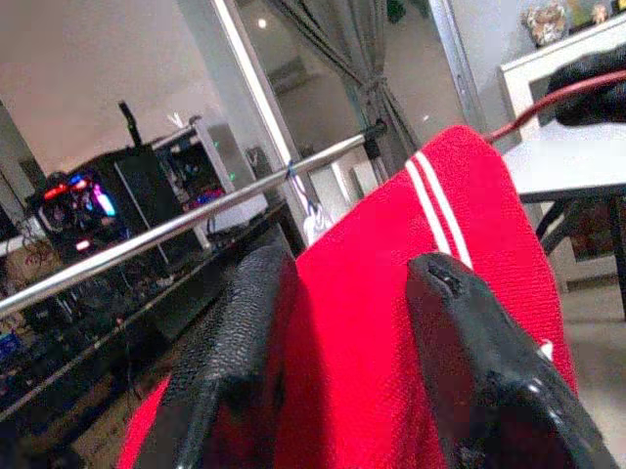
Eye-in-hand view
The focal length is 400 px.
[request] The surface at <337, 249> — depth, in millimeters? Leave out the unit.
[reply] 110
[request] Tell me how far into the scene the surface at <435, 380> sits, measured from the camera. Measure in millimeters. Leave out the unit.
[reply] 70
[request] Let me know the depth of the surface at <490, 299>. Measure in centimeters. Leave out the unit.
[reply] 6.9
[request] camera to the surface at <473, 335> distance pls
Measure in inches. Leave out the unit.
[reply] 2.5
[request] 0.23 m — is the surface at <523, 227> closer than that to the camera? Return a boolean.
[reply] true
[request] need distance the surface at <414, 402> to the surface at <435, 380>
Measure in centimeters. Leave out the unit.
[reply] 1.6
